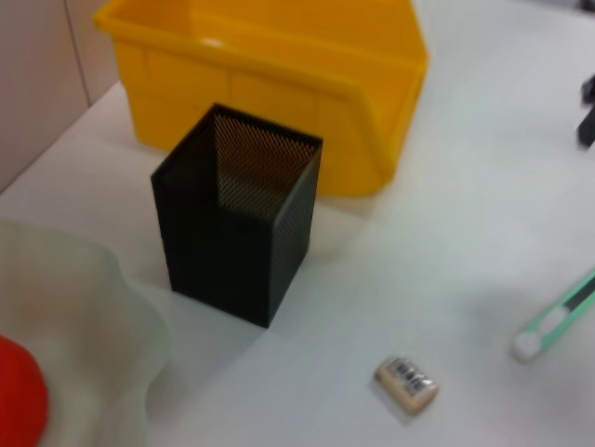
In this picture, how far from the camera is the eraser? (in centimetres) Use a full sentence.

The eraser is at a depth of 33.7 cm.

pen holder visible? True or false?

True

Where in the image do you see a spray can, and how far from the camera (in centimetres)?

This image doesn't seem to have a spray can in it.

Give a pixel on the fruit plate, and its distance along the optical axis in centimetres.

column 84, row 316, 33.9 cm

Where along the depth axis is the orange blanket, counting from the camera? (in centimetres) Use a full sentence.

I can't spot any orange blanket.

